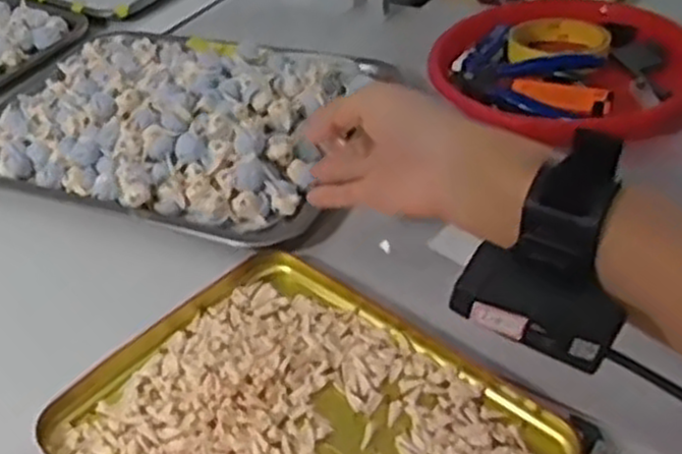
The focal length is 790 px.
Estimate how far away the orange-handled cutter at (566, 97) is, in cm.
64.5
